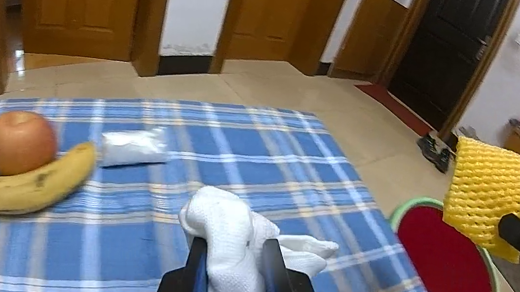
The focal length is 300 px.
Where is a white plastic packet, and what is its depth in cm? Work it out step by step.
Pixel: (136, 145)
Edges: (132, 130), (135, 163)
Size in the image = √((135 - 132)² + (163 - 130)²) = 33 px
Actual size ≈ 3.4 cm
Distance = focal length · actual size / size in the image = 300 · 3.4 / 33 = 30.9 cm
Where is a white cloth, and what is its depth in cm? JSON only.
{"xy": [217, 216], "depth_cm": 11.0}
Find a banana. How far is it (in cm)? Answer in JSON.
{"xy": [30, 191], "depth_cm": 20.5}
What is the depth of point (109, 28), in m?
1.503
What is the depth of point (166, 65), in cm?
161.0
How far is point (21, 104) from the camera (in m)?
0.321
